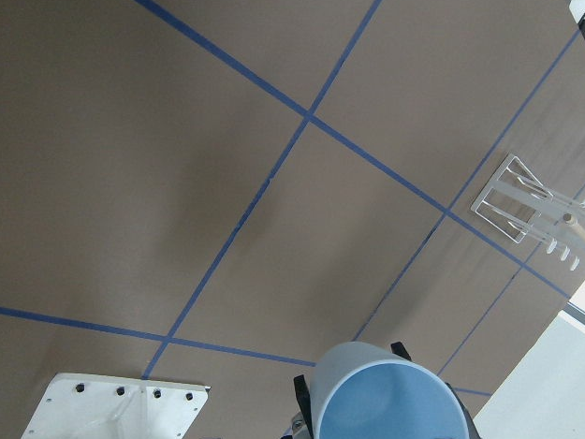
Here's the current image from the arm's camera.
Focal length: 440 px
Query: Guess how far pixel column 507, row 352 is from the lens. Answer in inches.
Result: 51.5 inches
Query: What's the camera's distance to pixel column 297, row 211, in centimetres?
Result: 67.3 centimetres
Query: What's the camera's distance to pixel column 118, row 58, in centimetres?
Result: 46.3 centimetres
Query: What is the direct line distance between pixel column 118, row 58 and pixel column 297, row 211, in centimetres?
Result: 32.5 centimetres
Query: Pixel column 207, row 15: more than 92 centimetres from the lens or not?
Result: nope
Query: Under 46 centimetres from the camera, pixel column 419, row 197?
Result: nope
